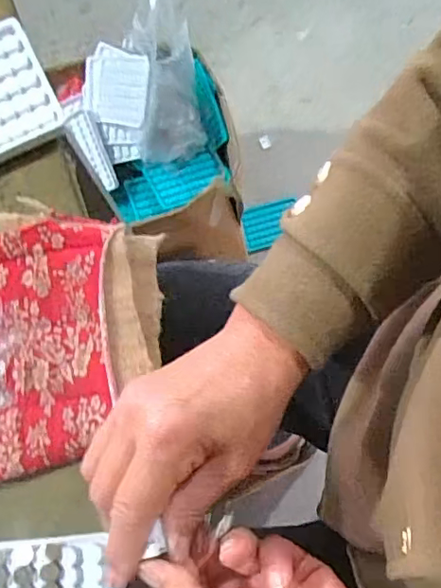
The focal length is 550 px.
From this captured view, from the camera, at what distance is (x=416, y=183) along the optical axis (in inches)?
11.73

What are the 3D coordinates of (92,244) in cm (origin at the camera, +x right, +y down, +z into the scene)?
(-8.5, -2.9, 39.1)

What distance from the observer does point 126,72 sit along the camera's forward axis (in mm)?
884

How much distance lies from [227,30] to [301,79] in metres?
0.208

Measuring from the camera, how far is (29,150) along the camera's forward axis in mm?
437

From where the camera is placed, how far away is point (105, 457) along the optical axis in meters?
0.264

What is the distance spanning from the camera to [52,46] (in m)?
1.398

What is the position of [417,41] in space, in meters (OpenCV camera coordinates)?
(0.470, -0.577, 1.346)

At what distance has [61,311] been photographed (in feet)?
1.239

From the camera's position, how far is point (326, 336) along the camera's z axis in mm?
283

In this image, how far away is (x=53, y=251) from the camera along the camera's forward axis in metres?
0.388

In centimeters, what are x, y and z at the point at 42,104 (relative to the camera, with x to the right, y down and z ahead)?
(-12.5, -13.0, 43.4)

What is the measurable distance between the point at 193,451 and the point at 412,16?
1.353 meters

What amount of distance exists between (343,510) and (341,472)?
28 millimetres

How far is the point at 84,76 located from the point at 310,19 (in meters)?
0.591

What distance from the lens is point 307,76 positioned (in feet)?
4.526

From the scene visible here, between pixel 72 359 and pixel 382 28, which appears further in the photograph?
pixel 382 28

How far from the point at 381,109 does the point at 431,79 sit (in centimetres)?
2.8

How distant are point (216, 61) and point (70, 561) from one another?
1193 millimetres
